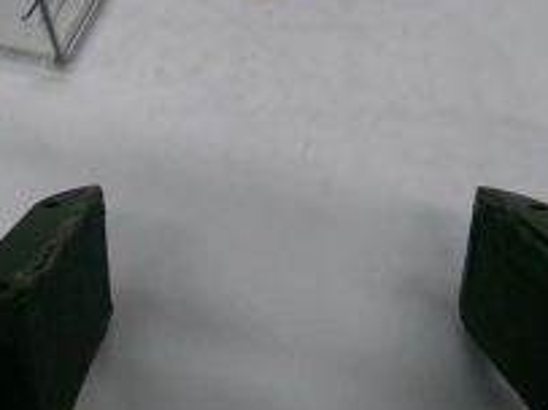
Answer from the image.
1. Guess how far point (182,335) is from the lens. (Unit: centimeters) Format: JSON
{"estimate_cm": 10.7}
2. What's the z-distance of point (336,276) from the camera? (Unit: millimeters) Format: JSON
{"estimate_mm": 115}
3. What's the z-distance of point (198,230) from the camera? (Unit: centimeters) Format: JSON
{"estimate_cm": 11.8}
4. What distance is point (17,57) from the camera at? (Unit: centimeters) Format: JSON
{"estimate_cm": 13.6}
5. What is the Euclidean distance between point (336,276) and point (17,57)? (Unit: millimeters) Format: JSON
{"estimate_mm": 90}
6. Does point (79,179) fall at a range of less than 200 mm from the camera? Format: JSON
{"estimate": true}
